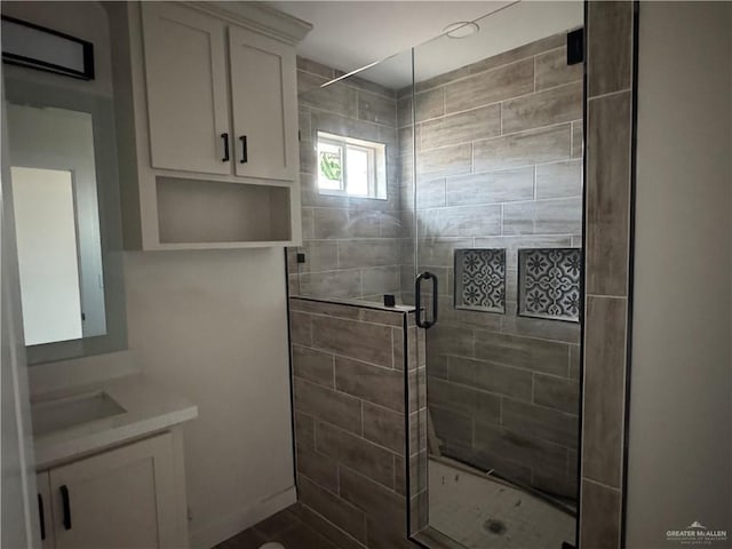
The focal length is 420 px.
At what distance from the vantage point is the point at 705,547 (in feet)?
3.59

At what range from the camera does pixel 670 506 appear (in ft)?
3.76

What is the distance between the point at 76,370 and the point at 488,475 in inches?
83.2

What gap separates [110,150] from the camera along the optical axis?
1.69 meters

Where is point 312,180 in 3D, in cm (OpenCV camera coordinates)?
(-30, -53, 233)

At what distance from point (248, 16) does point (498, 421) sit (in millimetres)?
2379

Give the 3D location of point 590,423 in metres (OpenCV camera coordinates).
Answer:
(0.69, 0.46, 1.27)

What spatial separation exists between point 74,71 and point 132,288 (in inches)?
33.9

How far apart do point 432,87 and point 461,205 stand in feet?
2.19

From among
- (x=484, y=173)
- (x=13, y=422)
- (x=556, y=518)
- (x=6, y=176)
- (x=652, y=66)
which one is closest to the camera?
(x=13, y=422)

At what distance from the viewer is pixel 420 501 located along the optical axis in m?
1.85

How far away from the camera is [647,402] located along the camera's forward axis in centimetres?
116

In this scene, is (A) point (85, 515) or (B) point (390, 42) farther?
(B) point (390, 42)

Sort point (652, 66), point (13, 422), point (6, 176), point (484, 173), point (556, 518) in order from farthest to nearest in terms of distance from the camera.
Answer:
point (484, 173), point (556, 518), point (652, 66), point (6, 176), point (13, 422)

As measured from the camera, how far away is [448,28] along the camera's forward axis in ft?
6.80

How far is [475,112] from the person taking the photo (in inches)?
89.6

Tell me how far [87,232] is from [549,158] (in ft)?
6.75

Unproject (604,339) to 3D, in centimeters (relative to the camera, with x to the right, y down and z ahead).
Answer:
(69, 19, 122)

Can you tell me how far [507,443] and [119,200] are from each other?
7.52 ft

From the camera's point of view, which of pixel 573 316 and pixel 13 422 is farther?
pixel 573 316

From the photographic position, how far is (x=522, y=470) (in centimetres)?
229

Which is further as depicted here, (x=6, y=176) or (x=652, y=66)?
(x=652, y=66)

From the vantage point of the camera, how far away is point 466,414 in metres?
2.42
